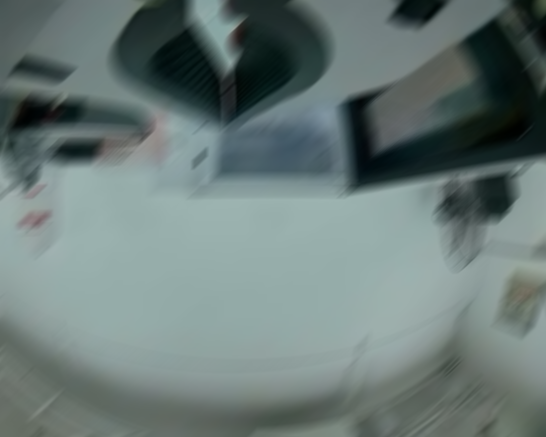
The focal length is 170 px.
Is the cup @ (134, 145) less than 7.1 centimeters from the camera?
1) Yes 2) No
2) No
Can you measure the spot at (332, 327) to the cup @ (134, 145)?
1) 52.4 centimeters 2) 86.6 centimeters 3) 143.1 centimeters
3) 143.1 centimeters
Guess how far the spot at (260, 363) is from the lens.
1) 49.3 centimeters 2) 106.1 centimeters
2) 106.1 centimeters
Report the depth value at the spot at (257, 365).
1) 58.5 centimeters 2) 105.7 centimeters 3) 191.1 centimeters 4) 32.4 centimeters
2) 105.7 centimeters
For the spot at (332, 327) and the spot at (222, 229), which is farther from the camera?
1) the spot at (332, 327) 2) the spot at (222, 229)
1) the spot at (332, 327)
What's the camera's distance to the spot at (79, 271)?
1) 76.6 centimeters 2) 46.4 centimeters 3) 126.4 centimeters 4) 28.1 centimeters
1) 76.6 centimeters
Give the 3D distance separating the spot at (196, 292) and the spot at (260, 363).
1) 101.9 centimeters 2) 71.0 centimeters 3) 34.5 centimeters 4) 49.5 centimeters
2) 71.0 centimeters
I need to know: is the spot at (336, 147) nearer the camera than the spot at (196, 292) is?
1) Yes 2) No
1) Yes
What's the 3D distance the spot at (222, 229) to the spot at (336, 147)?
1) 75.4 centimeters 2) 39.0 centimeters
1) 75.4 centimeters
